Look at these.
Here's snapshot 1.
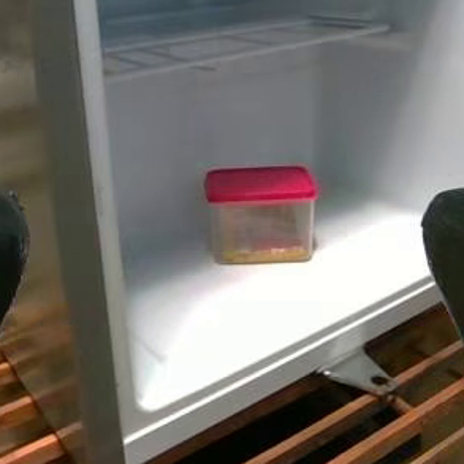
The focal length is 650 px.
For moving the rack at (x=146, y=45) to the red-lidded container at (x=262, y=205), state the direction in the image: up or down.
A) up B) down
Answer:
B) down
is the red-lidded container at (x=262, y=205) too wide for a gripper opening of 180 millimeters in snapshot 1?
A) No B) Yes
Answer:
A) No
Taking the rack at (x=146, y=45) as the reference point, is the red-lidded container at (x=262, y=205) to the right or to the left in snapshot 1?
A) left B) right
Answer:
B) right
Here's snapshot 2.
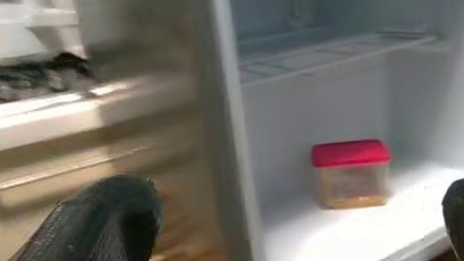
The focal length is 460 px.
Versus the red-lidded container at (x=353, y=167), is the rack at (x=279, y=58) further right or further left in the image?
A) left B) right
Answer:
A) left
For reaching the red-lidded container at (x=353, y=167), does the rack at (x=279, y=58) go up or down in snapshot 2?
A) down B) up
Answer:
A) down
